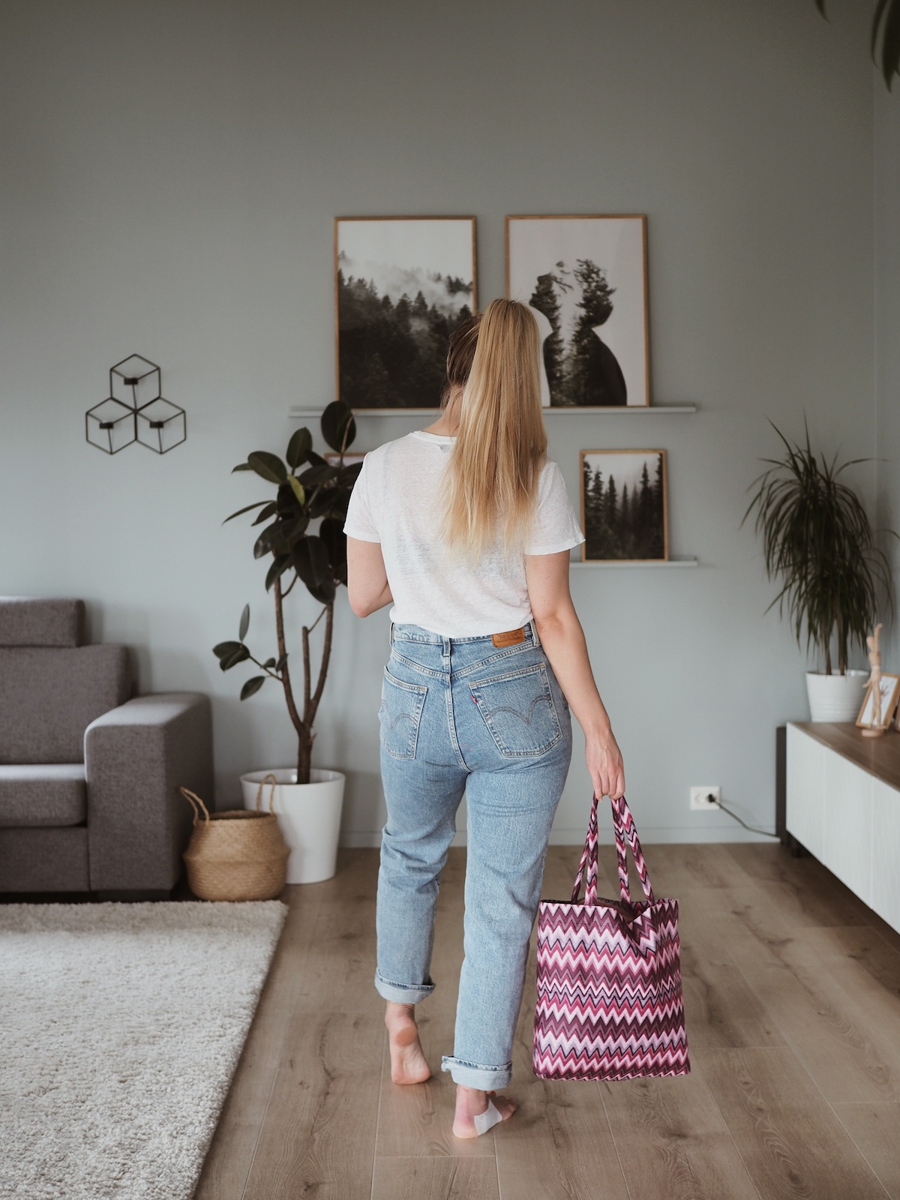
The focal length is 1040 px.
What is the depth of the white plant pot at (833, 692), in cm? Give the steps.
Opposite edges: (805, 677), (868, 677)
Actual size: about 21.2 cm
Size in pixels = 868 - 805 = 63 px
Depth = focal length * actual size / size in pixels = 1040 * 21.2 / 63 = 350.0 cm
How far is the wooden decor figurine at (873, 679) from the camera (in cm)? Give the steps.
Opposite edges: (875, 626), (874, 737)
Actual size: about 34.5 cm
Size in pixels = sqrt((875 - 874)^2 + (737 - 626)^2) = 111 px
Depth = focal length * actual size / size in pixels = 1040 * 34.5 / 111 = 323.2 cm
